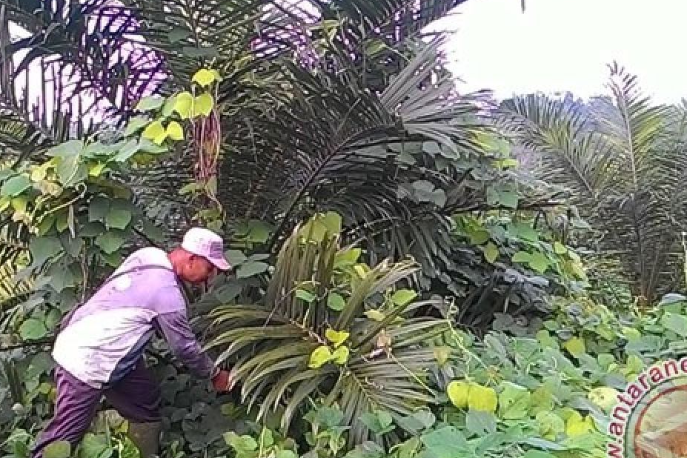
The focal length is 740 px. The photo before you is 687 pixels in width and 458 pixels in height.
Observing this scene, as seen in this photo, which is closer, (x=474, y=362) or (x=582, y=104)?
(x=474, y=362)

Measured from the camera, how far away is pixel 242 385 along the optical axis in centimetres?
224

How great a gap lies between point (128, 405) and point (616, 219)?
3.43 meters

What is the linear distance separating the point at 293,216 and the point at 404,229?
454 mm

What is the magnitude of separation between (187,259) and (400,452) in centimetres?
92

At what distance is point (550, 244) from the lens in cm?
358

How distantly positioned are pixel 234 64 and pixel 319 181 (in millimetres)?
545

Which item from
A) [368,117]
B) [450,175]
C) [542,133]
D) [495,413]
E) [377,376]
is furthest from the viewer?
[542,133]

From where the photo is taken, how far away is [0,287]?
3.04 m

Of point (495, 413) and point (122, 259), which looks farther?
point (122, 259)

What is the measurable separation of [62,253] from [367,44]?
52.2 inches

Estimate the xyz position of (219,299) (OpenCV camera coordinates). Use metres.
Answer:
(-0.43, 0.24, 2.55)

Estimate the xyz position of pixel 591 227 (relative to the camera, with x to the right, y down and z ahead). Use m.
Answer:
(1.50, -0.01, 4.53)

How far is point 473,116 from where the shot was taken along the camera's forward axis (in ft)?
9.48

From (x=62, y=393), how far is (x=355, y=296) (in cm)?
95

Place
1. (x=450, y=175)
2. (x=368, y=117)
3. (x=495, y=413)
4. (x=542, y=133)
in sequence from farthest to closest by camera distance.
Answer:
(x=542, y=133), (x=450, y=175), (x=368, y=117), (x=495, y=413)

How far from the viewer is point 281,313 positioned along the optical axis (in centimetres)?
237

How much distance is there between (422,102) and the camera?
2.67m

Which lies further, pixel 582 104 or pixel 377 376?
pixel 582 104

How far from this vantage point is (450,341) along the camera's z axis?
7.93 feet

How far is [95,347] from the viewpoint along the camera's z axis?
222cm

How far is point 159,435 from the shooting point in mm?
2512

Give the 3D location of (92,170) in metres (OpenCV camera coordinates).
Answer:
(-0.75, -0.18, 2.21)
